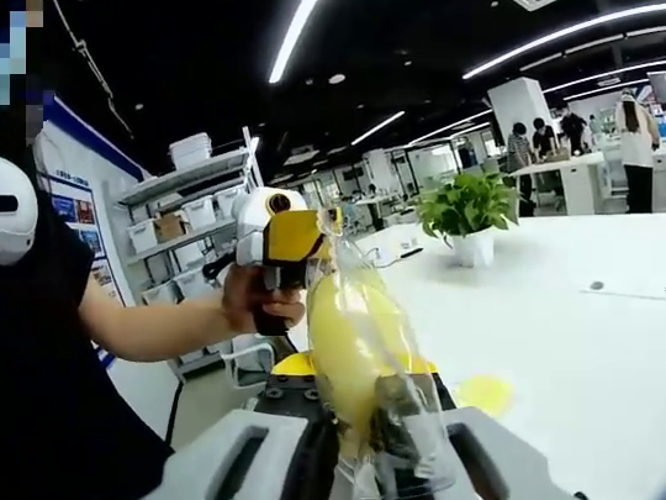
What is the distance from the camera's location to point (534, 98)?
3.443 meters

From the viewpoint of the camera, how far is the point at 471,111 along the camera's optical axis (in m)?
4.783

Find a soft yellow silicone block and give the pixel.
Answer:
(352, 345)

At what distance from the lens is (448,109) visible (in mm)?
4892

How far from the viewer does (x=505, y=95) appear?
12.776ft

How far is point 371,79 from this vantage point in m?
3.362

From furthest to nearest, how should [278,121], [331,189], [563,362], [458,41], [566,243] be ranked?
[331,189]
[278,121]
[458,41]
[566,243]
[563,362]

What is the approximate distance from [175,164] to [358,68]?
2660mm

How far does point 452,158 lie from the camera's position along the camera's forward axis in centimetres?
507.5

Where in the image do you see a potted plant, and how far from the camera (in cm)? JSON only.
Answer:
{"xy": [469, 208], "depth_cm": 68.3}

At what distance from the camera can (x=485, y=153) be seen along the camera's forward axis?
196.62 inches

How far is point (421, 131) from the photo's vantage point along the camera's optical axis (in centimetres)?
522.4

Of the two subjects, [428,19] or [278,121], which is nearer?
[428,19]

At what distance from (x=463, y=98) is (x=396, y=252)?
17.505 ft

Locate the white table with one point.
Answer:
(601,348)

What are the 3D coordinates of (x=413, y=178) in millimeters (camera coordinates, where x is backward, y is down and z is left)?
(-5340, -1560, -1753)

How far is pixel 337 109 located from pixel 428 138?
7.653 feet

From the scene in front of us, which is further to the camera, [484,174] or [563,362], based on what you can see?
[484,174]

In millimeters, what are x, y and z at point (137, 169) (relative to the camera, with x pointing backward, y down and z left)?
(-2733, -1038, 2752)

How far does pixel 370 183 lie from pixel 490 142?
10.026ft
